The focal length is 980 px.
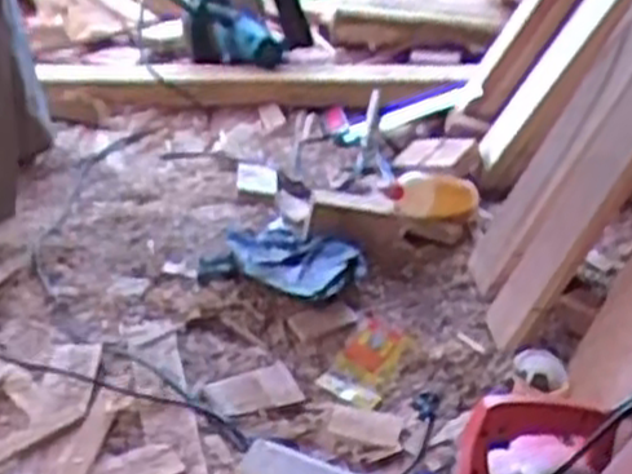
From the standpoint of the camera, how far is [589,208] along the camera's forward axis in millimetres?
1150

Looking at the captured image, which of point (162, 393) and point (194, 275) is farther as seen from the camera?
point (194, 275)

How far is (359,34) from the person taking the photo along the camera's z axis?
2.088m

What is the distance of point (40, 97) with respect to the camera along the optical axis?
1.777 meters

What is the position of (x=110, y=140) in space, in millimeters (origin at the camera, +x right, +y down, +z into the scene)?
(-362, -171, 1751)

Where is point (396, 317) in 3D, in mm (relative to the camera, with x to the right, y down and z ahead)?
(111, 111, 1347)

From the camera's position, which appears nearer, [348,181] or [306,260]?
[306,260]

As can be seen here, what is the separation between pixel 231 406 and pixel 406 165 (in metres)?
0.672

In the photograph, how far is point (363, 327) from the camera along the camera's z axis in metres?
1.302

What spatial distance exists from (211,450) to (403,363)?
28.3cm

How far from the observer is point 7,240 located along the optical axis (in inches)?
58.18

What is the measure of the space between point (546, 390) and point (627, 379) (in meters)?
0.103

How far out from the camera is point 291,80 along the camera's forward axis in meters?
1.826

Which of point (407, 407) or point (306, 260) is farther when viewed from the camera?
point (306, 260)

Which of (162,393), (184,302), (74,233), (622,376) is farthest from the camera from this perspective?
(74,233)

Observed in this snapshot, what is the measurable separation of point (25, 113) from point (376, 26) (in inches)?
29.80

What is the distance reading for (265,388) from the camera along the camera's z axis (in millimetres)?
1198

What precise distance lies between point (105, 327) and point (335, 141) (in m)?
0.604

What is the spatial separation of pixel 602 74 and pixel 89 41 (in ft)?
3.898

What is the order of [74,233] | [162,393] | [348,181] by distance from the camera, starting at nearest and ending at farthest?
[162,393] < [74,233] < [348,181]

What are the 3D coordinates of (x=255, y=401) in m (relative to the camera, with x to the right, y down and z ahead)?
(-0.072, 0.196, 1.176)

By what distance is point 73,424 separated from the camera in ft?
3.740

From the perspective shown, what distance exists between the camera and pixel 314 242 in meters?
1.427
